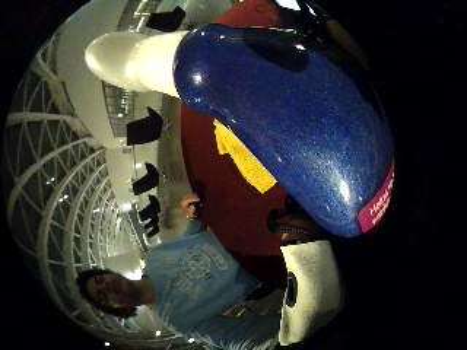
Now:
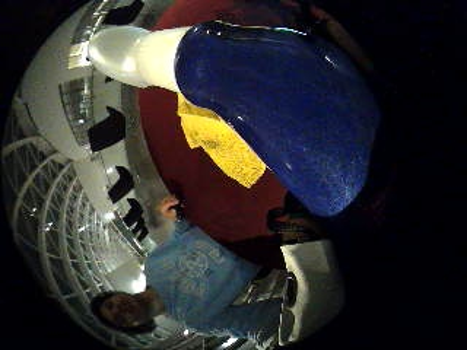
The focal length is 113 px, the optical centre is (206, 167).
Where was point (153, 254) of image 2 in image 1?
[158, 248]
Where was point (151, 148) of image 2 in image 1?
[184, 150]
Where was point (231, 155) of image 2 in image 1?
[252, 162]
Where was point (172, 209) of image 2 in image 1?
[192, 205]
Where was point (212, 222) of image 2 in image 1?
[224, 227]
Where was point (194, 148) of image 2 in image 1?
[223, 154]
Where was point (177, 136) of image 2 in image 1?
[209, 142]
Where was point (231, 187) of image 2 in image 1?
[249, 193]
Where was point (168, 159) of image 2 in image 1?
[198, 162]
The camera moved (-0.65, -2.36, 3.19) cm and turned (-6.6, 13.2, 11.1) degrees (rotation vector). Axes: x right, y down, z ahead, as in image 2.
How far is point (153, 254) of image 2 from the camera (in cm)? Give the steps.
In image 1: (158, 248)
Lens distortion: too large to triangulate
Estimated depth: about 42.1 cm
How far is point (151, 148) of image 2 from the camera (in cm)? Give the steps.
In image 1: (184, 150)
Lens distortion: too large to triangulate
Estimated depth: about 41.2 cm
